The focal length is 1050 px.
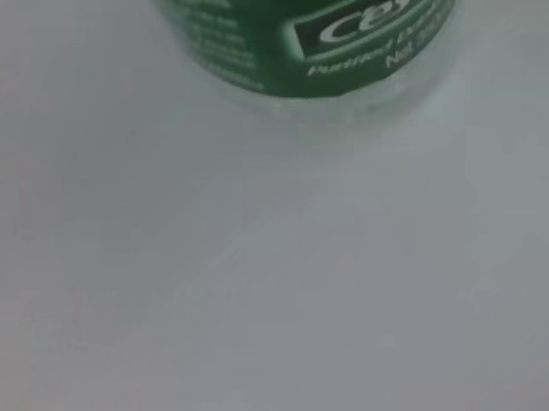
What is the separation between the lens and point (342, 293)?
0.208 meters

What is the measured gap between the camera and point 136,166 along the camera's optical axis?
220 mm

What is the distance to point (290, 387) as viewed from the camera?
206 mm

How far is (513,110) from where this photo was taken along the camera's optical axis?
21.1 cm

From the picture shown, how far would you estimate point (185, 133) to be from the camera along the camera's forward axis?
0.220 metres

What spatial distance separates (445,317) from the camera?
204mm

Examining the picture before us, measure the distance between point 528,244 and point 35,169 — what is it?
102 mm

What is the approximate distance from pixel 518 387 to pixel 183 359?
0.212ft

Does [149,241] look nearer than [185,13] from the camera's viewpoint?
No

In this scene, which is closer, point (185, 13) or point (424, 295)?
point (185, 13)

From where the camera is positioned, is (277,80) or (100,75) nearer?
(277,80)

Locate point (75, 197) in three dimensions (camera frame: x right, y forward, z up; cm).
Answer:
(-4.0, 22.1, 0.2)

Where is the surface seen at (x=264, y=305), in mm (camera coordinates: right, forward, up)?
(-2, 210, -20)

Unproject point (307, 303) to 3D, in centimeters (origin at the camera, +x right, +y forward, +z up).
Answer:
(0.7, 20.9, -1.9)

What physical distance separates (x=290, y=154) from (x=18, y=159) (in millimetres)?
56

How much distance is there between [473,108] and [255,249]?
53 millimetres

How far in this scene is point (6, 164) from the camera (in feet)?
0.736

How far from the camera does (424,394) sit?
0.662ft

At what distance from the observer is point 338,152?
0.215 meters

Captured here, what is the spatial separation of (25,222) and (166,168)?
30 millimetres

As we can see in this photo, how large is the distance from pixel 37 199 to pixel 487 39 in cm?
9.8
